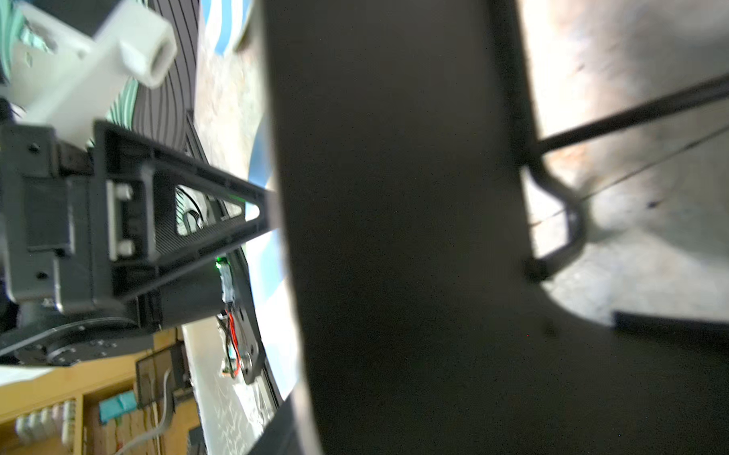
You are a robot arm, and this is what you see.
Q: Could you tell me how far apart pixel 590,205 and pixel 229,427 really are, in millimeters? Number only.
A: 495
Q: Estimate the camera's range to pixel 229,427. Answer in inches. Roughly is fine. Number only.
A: 16
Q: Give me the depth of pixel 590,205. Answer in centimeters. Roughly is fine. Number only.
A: 7
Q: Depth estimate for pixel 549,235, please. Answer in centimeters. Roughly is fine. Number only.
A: 7
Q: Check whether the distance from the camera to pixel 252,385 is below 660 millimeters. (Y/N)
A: Y
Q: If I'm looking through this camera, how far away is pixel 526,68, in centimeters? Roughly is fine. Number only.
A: 8
